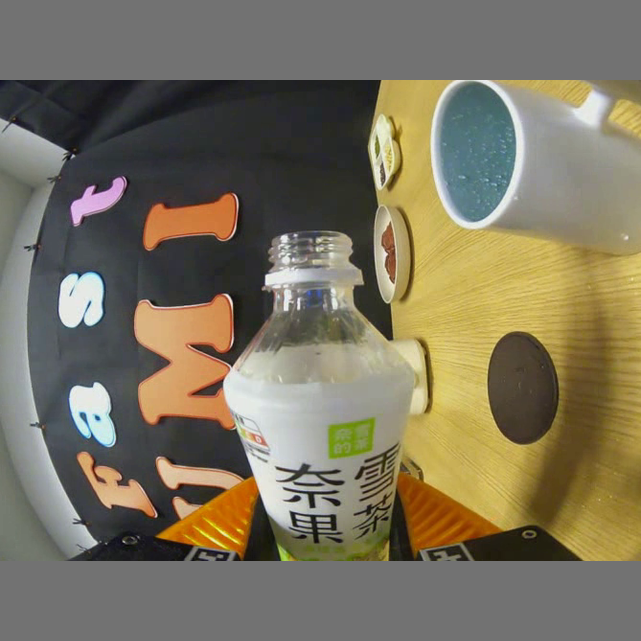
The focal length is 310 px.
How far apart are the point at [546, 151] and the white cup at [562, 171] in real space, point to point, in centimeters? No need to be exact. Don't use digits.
one centimetre
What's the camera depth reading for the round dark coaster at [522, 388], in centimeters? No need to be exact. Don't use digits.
twenty-one centimetres
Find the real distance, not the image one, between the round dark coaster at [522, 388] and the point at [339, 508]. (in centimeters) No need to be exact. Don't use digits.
twenty centimetres
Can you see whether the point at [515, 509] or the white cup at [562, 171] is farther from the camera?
the point at [515, 509]
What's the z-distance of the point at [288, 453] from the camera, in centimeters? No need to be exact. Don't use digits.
eight centimetres
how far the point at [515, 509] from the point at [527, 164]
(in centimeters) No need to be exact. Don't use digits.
twenty-eight centimetres
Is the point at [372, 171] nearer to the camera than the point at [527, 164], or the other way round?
the point at [527, 164]
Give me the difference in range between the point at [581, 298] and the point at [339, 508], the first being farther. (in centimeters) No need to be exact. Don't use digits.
six centimetres
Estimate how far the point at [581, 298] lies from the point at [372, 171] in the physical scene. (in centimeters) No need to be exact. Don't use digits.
eighty-one centimetres
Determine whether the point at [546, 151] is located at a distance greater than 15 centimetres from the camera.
no
